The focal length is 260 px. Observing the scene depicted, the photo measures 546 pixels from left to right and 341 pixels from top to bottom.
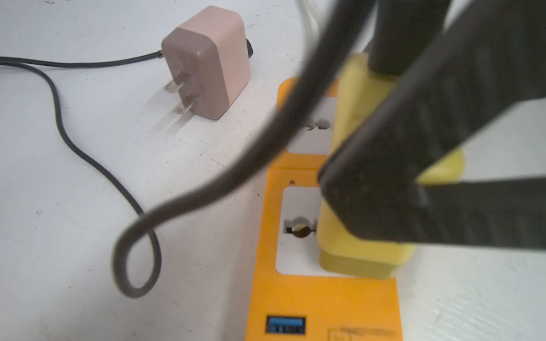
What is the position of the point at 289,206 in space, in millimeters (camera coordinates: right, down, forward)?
(7, 15, 109)

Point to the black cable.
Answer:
[290,114]

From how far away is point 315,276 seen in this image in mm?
91

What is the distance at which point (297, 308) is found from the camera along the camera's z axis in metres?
0.085

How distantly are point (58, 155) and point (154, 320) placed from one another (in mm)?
123

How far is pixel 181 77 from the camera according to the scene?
0.550ft

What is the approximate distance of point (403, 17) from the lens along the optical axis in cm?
6.8

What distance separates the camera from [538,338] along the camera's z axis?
108mm

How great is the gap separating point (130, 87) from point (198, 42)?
80 mm

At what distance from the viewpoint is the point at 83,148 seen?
0.176 metres

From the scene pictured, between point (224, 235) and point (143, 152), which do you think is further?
point (143, 152)

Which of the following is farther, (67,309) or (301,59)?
(301,59)

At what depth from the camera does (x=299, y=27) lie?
0.812ft

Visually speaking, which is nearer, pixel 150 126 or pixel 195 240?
pixel 195 240

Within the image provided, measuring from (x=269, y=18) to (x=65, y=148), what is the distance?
19.4 centimetres

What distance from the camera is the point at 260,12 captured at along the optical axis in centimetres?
26.4

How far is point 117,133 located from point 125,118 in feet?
0.044

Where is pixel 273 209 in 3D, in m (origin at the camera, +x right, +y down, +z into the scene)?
(0.001, 0.016, 0.108)
